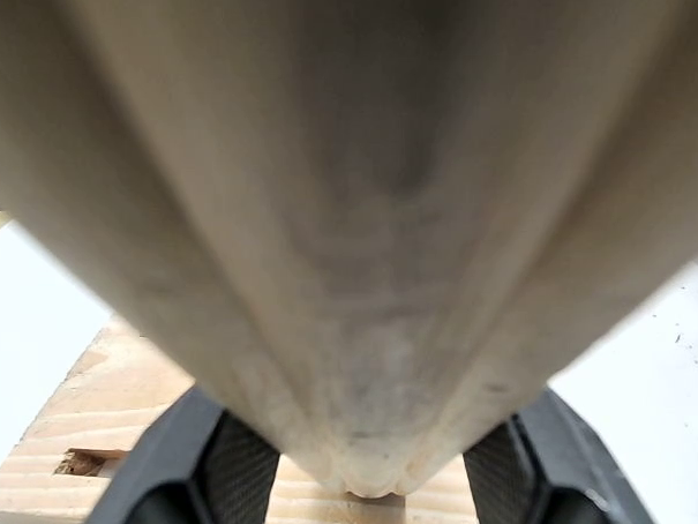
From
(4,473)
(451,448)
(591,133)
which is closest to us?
(591,133)

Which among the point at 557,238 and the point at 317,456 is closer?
the point at 557,238

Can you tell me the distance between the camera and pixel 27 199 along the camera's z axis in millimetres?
38

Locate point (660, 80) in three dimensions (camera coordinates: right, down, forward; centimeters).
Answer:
(2.9, -1.7, 3.3)

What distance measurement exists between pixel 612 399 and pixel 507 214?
8.62 inches

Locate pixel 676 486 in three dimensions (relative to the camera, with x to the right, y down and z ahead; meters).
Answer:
(0.160, 0.109, 0.152)

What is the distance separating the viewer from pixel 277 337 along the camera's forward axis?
0.163ft

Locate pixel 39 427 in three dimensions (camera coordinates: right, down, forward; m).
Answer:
(-0.144, 0.077, 0.161)

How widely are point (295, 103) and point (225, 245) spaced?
1.8 cm

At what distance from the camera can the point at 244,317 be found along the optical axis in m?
0.048

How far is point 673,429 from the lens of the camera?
17.4 centimetres

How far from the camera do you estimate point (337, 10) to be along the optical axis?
0.104 ft

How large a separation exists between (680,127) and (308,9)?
3.6 cm

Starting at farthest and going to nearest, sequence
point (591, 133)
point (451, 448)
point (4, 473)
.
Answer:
point (4, 473), point (451, 448), point (591, 133)

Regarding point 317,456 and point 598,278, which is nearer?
point 598,278

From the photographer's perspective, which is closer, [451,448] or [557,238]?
[557,238]

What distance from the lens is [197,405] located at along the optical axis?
6.4cm

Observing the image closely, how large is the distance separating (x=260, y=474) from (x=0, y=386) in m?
0.243

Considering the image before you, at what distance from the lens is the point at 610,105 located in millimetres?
34

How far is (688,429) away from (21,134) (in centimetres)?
27.6

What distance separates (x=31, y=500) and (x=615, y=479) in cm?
20.1

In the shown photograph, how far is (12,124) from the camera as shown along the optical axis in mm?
35

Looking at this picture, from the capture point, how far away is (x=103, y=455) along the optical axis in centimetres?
15.1
